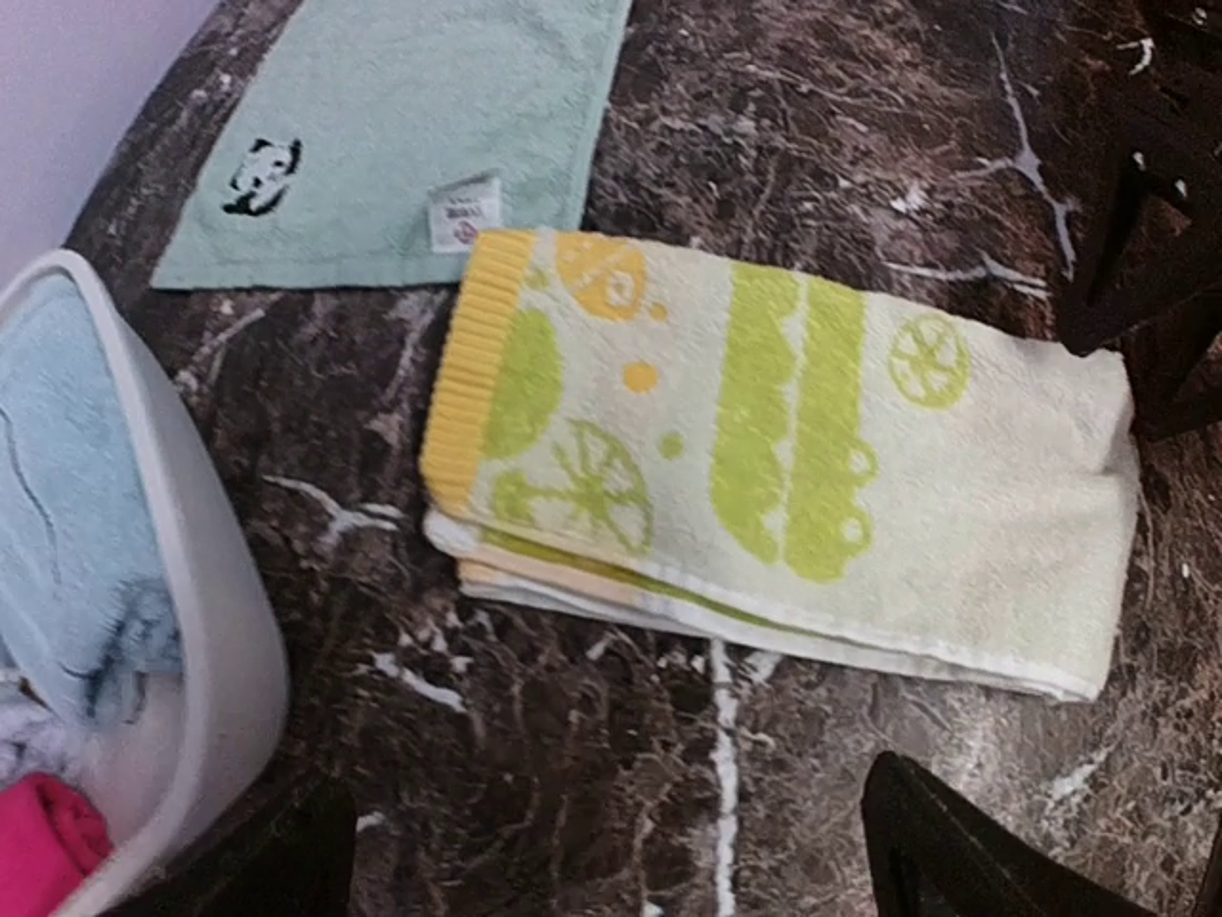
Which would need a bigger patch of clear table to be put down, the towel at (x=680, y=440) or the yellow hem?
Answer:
The towel.
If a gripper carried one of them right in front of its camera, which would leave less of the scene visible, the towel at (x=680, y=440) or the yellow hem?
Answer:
The towel.
